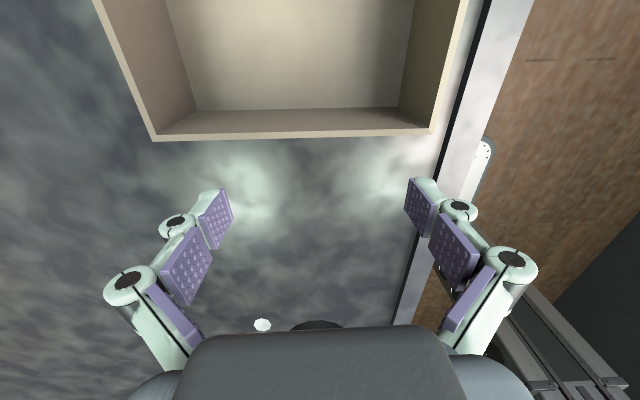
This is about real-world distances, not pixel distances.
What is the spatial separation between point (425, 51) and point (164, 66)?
0.12 m

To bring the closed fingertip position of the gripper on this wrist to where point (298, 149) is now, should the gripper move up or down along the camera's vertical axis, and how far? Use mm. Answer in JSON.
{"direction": "up", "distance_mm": 40}

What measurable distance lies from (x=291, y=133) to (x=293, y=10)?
0.219ft

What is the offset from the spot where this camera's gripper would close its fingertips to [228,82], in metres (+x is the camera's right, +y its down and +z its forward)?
(-0.052, -0.067, -0.006)

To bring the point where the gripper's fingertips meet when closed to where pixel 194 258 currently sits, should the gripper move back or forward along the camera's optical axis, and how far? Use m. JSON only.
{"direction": "back", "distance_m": 0.040}

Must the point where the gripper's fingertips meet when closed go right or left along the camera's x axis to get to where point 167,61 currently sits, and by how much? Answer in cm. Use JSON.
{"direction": "left", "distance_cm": 7.4}

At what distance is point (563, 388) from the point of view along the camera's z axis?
1.534ft

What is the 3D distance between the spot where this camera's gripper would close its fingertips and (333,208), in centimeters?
8.5

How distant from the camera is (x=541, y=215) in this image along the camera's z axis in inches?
57.15

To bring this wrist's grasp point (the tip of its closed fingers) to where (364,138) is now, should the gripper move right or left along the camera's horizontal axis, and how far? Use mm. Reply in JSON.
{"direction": "right", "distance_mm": 37}

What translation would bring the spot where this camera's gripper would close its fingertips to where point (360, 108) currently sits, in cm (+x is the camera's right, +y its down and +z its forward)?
(2.6, -5.5, 0.2)

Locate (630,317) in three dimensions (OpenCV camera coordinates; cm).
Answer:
(204.3, 77.3, 152.1)

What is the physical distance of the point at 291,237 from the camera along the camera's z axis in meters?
0.24

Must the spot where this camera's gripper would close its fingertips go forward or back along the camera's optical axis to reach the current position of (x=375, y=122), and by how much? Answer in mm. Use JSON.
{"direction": "back", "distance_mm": 24}

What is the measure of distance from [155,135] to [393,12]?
13.2 centimetres

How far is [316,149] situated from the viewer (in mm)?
189

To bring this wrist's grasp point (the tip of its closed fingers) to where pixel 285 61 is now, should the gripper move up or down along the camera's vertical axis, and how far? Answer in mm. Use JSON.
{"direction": "up", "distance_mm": 76}

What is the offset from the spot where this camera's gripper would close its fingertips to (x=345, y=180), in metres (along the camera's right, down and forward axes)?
(0.024, -0.016, 0.066)

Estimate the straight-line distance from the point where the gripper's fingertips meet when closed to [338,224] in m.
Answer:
0.10

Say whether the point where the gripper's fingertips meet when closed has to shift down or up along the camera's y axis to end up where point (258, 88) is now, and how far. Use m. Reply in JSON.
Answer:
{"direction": "up", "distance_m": 0.065}
